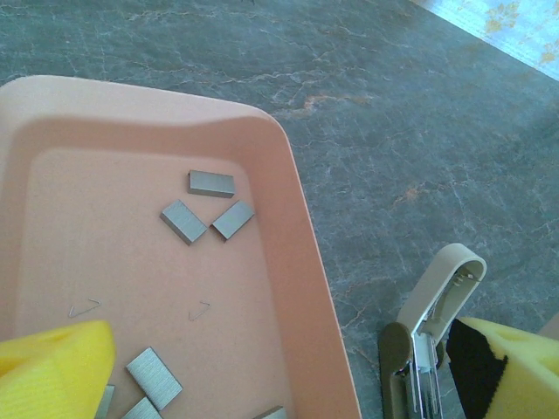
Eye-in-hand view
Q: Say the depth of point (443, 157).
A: 33.6 centimeters
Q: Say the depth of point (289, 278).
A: 17.8 centimeters
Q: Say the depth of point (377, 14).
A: 42.0 centimeters
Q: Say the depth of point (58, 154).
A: 17.3 centimeters
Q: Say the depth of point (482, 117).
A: 41.7 centimeters
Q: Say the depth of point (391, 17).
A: 43.2 centimeters
